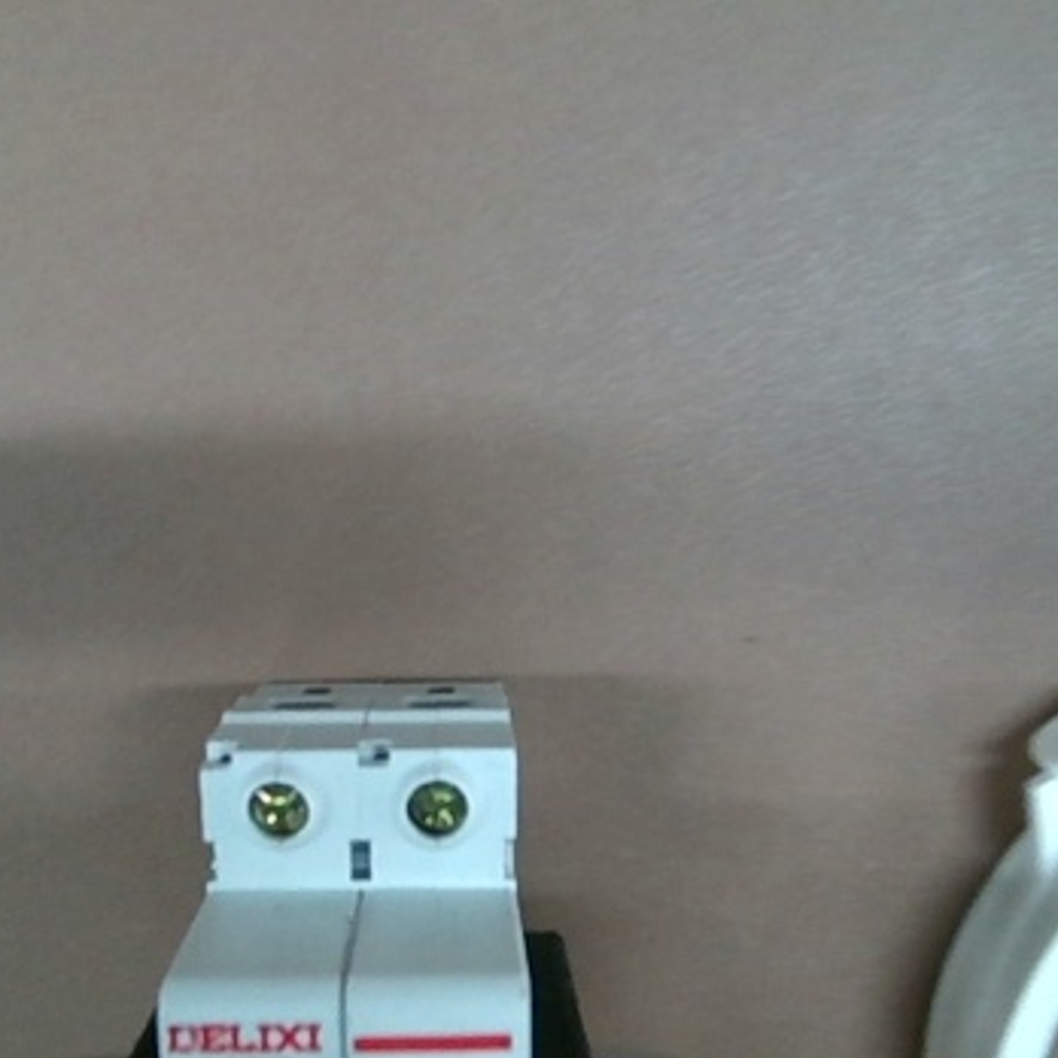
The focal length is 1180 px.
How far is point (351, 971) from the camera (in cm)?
12.2
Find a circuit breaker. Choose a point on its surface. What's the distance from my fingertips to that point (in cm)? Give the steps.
Where the fingertips would meet: pixel (373, 998), depth ≈ 16.4 cm
Circuit breaker: pixel (345, 998), depth ≈ 11.9 cm
Forward = object depth − fingertip depth = 11.9 − 16.4 = -4.5 cm
Right of the fingertips ≈ 0.0 cm
Down from the fingertips ≈ -1.6 cm
Distance = √(forward² + right² + down²) = √((-4.5)² + 0.0² + (-1.6)²) = 4.8 cm
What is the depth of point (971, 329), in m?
0.164
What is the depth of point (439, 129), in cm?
16.1
